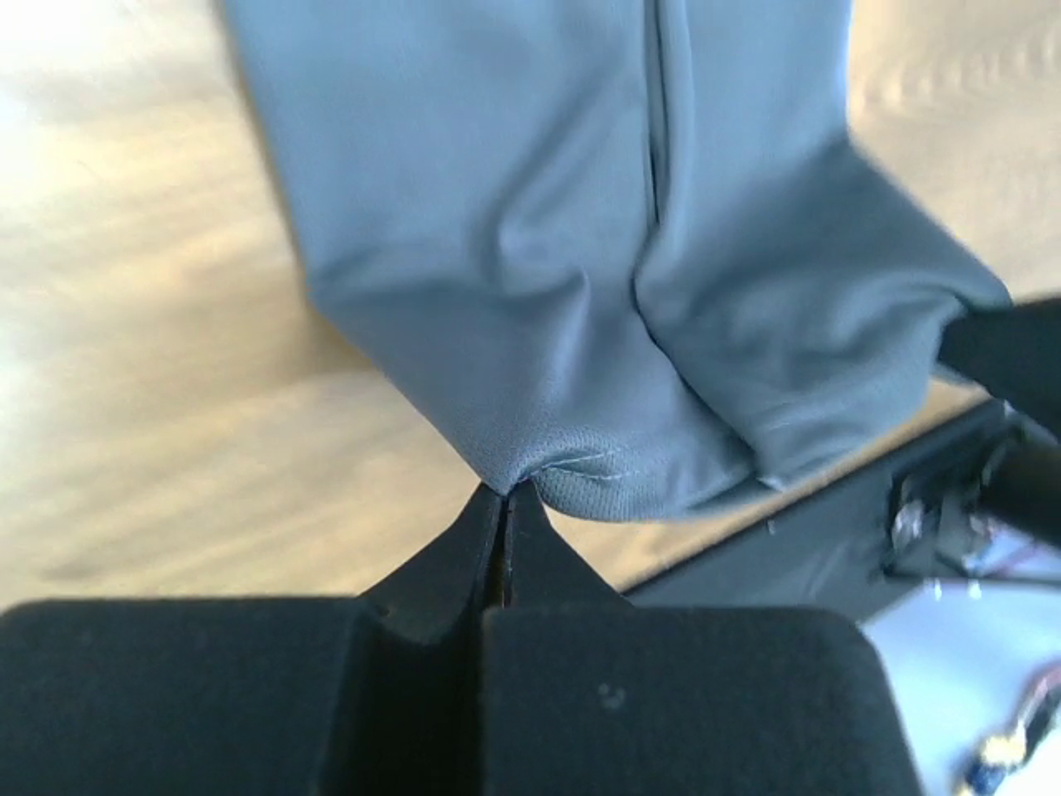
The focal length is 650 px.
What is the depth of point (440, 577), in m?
0.086
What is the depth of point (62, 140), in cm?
14.4
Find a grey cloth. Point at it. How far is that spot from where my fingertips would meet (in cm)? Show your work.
Where the fingertips would meet: pixel (506, 488), depth ≈ 14.9 cm
Grey cloth: pixel (602, 228), depth ≈ 21.2 cm
Forward = object depth - fingertip depth = 21.2 - 14.9 = 6.3 cm
Right of the fingertips ≈ 2.8 cm
Down from the fingertips ≈ -7.7 cm
Total distance = sqrt(forward^2 + right^2 + down^2) = sqrt(6.3^2 + 2.8^2 + (-7.7)^2) = 10.3 cm
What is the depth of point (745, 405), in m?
0.188
